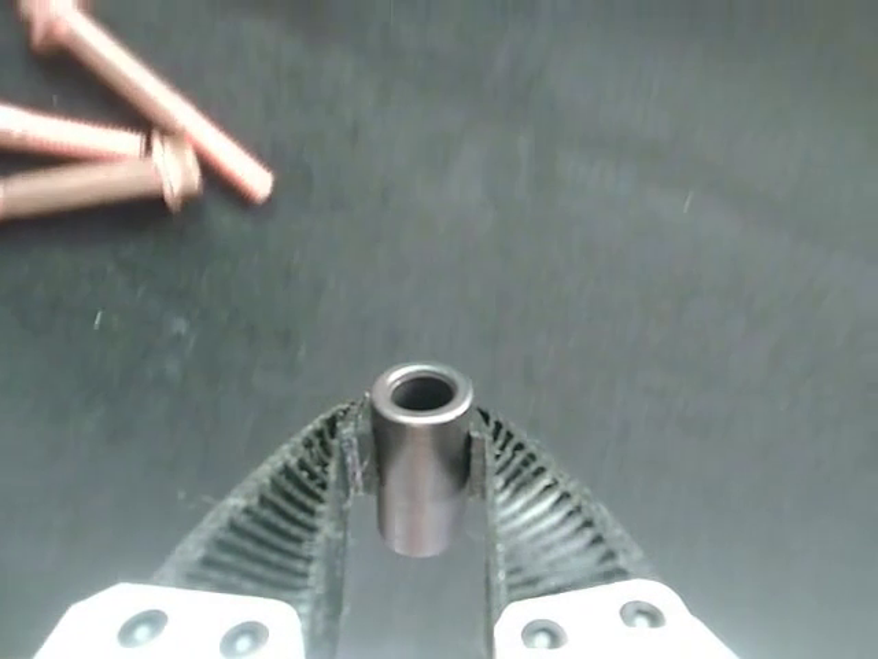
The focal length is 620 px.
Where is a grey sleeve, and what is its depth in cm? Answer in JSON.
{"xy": [421, 474], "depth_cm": 12.0}
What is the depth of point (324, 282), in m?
0.201
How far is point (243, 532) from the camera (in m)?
0.091
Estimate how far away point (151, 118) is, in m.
0.185
